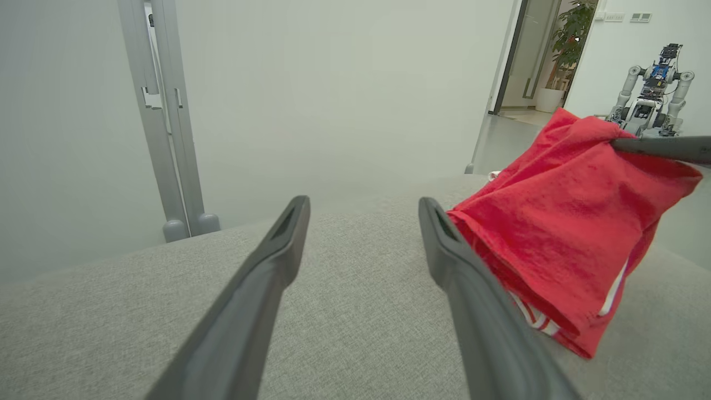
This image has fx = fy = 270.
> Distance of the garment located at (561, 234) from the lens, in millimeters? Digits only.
229
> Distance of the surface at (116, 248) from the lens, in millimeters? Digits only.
528
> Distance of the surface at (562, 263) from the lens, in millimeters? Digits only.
224
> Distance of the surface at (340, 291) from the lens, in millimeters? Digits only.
253
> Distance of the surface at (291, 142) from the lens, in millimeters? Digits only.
652
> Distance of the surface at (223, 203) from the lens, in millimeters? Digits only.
618
